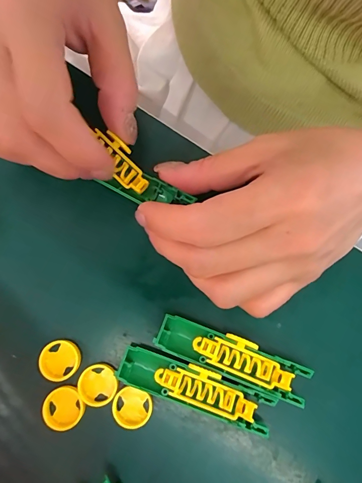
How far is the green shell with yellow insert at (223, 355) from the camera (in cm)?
16.9
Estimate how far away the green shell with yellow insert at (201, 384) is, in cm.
16.5
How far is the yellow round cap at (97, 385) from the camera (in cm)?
17.0
